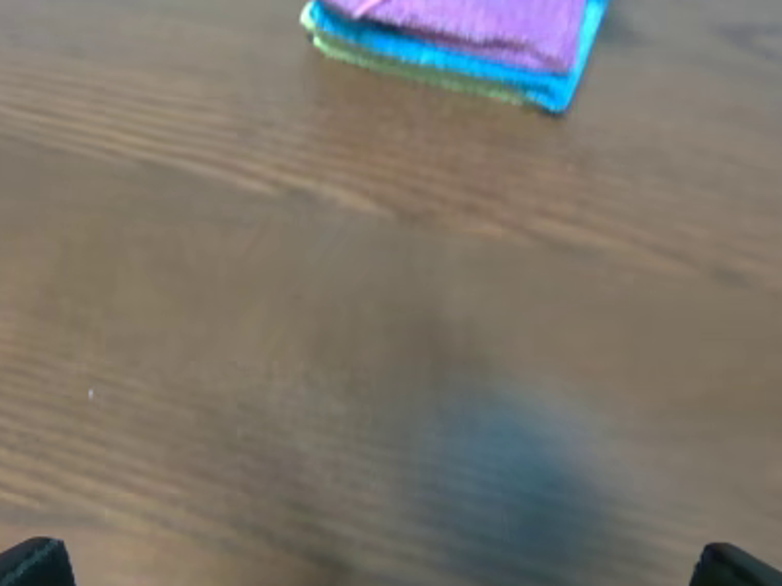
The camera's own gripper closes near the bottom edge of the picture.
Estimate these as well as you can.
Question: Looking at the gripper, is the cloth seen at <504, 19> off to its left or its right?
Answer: right

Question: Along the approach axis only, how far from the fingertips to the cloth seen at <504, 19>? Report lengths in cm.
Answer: approx. 32.4cm

